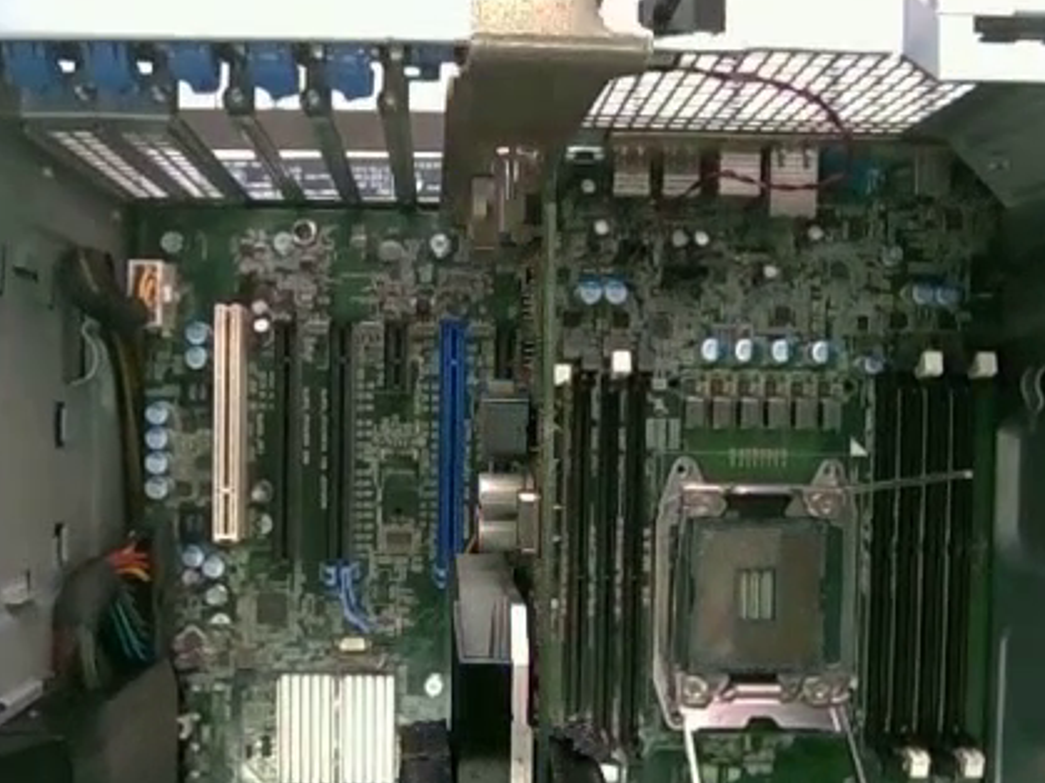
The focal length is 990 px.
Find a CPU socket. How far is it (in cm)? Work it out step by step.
Location: (756, 562)
Edge pixels: (755, 485), (755, 719)
Size in pixels = 719 - 485 = 234 px
Real size ≈ 8.7 cm
Distance = focal length × real size / size in pixels = 990 × 8.7 / 234 = 36.8 cm
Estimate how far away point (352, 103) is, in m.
0.259
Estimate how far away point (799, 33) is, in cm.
21.8
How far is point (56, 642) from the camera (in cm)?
30.3
